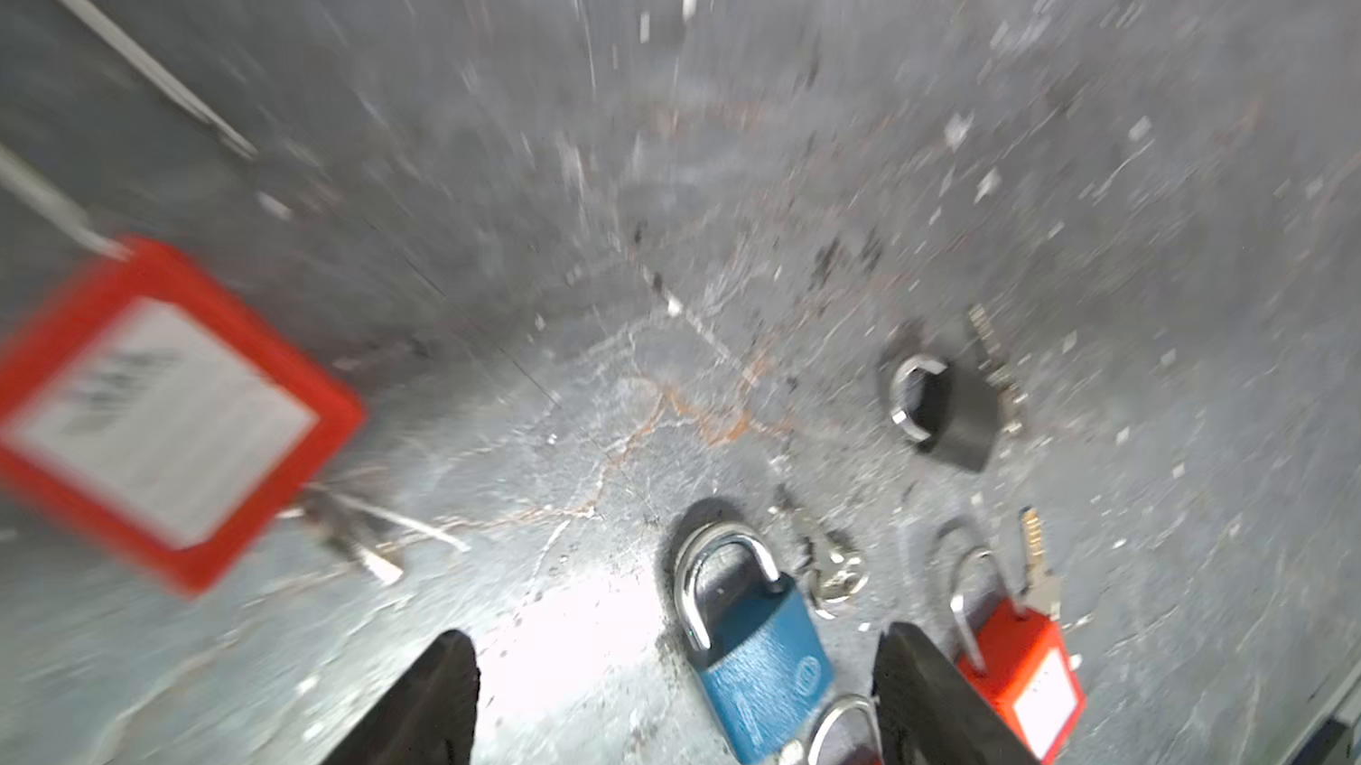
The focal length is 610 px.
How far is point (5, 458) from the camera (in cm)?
9.5
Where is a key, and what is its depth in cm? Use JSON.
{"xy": [1043, 589], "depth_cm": 25.4}
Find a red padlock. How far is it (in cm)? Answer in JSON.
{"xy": [1013, 664], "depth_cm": 22.0}
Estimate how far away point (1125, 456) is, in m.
0.28
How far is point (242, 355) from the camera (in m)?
0.11
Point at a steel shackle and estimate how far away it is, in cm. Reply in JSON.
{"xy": [723, 532], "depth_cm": 17.5}
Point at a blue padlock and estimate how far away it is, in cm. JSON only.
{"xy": [766, 672], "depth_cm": 17.0}
